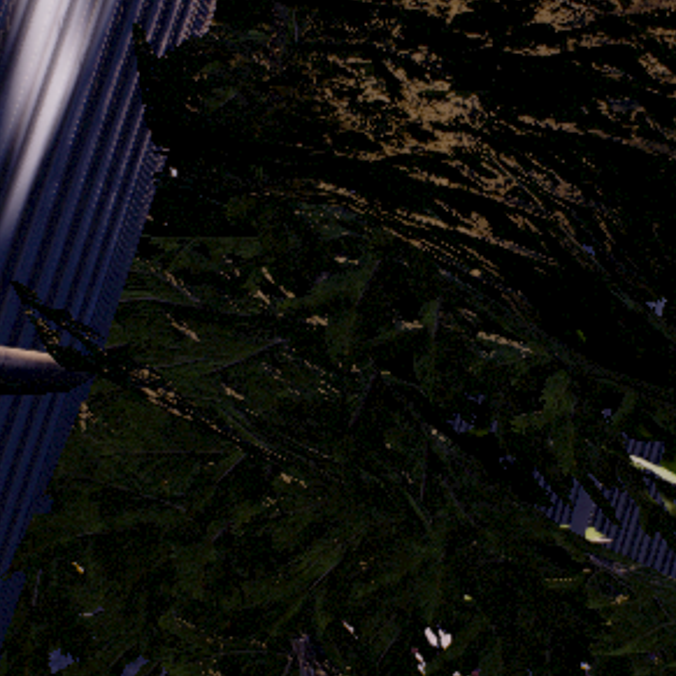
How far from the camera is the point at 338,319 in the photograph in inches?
153

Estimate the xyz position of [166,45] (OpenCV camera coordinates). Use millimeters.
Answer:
(-559, -957, 2592)

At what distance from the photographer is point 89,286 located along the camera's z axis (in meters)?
2.56

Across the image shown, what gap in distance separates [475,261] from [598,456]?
8.07 ft

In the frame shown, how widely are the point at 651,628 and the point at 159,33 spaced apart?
9.00 ft

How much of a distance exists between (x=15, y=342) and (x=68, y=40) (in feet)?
2.50

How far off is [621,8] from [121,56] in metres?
1.60

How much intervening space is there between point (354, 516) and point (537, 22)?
2174mm

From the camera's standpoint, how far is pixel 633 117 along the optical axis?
9.40 feet

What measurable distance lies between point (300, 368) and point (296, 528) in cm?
141

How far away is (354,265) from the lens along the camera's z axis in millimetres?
4429

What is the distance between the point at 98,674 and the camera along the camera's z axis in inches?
180

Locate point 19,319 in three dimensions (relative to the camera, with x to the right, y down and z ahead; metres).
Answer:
(-0.82, -0.04, 1.99)

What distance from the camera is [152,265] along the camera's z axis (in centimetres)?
504

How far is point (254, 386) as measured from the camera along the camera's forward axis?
389 cm

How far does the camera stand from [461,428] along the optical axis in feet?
45.4

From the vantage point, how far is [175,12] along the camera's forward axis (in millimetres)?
2584

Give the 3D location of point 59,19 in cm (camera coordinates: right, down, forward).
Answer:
(-59, -67, 169)
